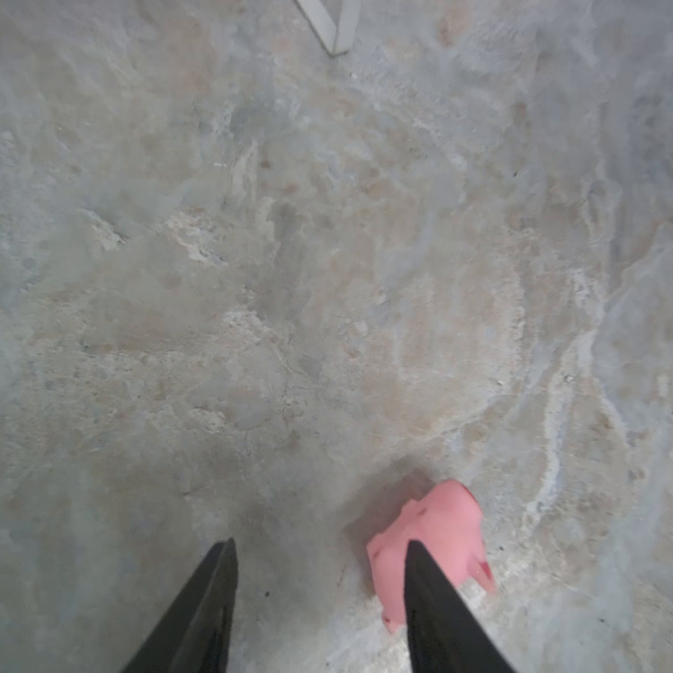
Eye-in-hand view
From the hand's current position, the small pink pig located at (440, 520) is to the right.
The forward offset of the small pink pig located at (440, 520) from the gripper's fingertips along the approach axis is 26 millimetres.
